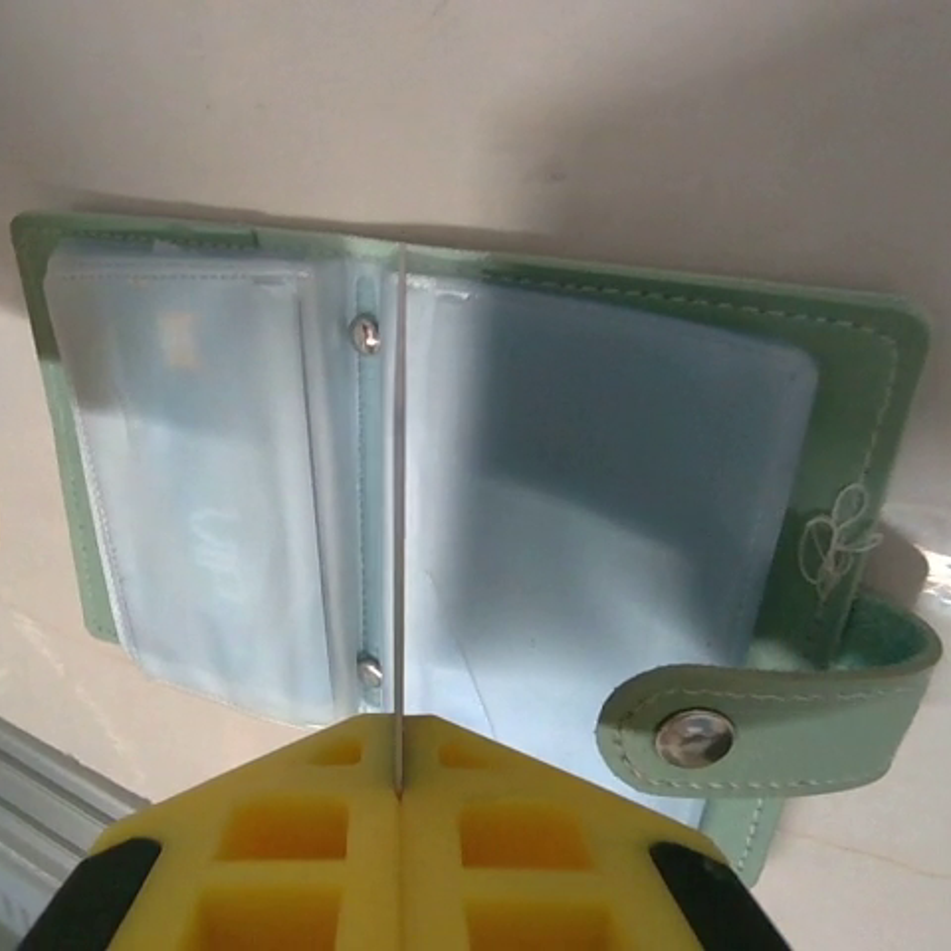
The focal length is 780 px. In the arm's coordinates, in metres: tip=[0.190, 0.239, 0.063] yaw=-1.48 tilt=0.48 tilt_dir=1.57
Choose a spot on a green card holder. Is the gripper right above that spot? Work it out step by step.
Green card holder: at (878, 434)
Where the gripper would land: (536, 567)
Gap right in the picture ≈ 0.045 m
Gap up in the picture ≈ 0.032 m
Picture right, in the arm's axes = (cos(yaw), sin(yaw)) = (cos(-1.48), sin(-1.48)) = (0.091, -0.996)
Picture up, in the arm's axes = (-sin(yaw), cos(yaw)) = (0.996, 0.091)
Move = gap right · picture right + gap up · picture up = 0.045 · (0.091, -0.996) + 0.032 · (0.996, 0.091) = (0.036, -0.042) m
New position = tip + move = (0.190, 0.239) + (0.036, -0.042) = (0.226, 0.197) m
Length of the move = √(0.036² + (-0.042)²) = 0.055 m
Lined up (within 0.02 m)? 0.055 ≥ 0.02, so no
